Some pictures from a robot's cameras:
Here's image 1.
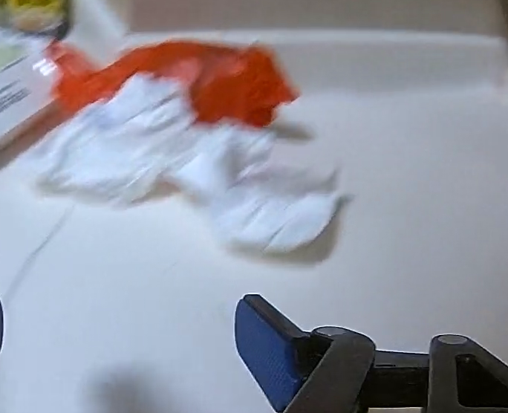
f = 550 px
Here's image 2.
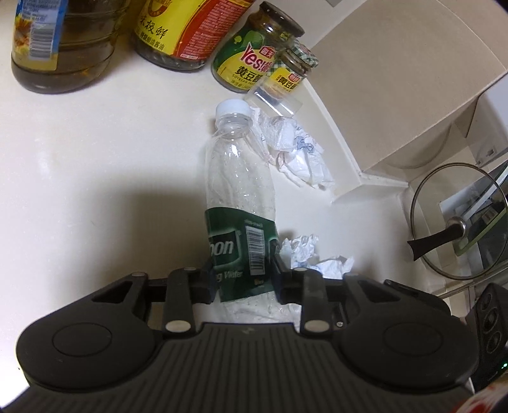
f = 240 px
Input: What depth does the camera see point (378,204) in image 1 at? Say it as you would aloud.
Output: Fifteen inches
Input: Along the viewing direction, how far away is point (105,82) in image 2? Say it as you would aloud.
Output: Seven inches
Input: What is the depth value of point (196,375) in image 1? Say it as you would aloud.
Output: Nine inches
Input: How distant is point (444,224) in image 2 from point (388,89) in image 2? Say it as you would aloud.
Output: Twenty-one inches
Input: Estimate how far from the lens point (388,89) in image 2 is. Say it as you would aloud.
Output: Ten inches
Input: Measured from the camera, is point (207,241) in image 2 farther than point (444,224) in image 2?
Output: Nope
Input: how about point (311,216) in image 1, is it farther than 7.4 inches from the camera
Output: Yep
